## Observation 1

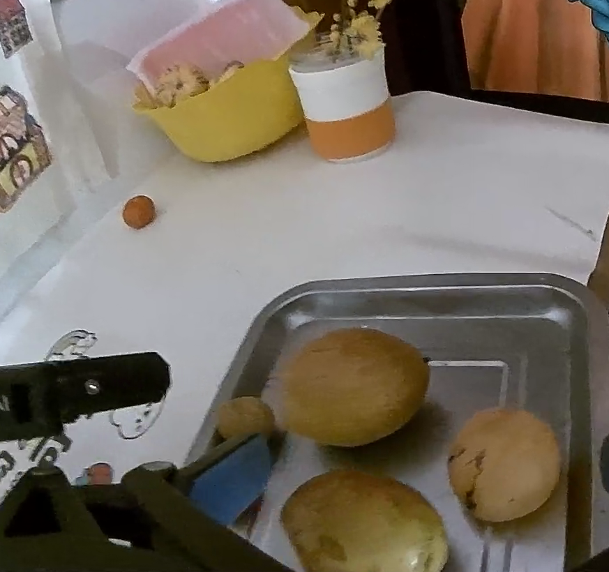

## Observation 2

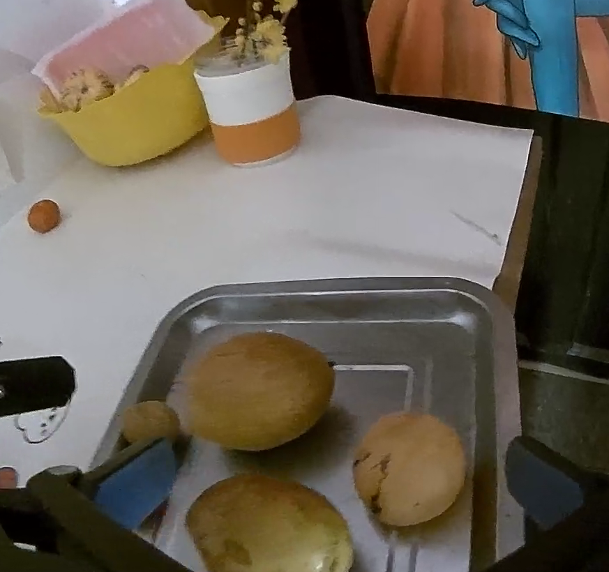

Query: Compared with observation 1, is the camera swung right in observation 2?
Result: Yes
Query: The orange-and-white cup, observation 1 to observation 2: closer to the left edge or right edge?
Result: Left edge
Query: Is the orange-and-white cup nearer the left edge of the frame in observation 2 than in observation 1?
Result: Yes
